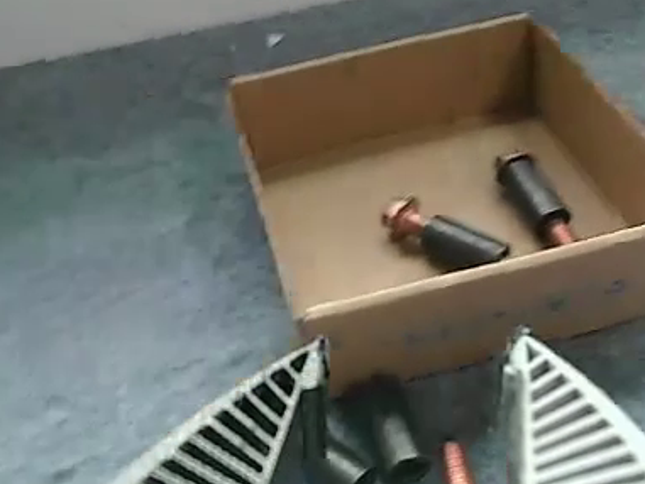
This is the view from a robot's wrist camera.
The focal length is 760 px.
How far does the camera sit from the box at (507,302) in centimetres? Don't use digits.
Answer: twenty-six centimetres
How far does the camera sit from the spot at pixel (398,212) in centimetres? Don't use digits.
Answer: thirty-two centimetres
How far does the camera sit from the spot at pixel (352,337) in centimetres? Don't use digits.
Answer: twenty-five centimetres
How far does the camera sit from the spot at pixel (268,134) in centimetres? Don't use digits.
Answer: thirty-seven centimetres
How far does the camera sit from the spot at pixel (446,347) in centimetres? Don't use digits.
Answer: twenty-seven centimetres
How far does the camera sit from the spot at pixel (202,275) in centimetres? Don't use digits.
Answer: thirty-four centimetres
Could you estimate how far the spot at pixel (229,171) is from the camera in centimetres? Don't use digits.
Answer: thirty-nine centimetres
